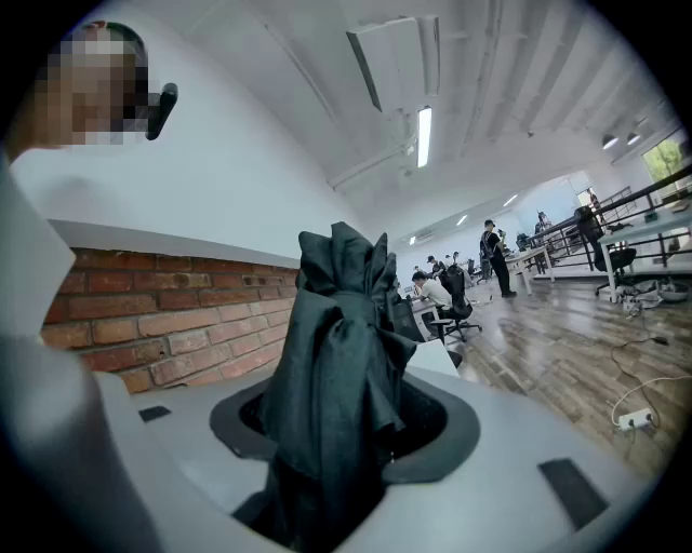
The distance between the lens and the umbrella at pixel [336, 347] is 2.8 inches.
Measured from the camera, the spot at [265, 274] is 26.7 inches away.
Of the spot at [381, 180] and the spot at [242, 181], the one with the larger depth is the spot at [381, 180].
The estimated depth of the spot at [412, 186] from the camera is 115.6 inches.
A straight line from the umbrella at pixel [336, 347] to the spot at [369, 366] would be 0.7 inches long.
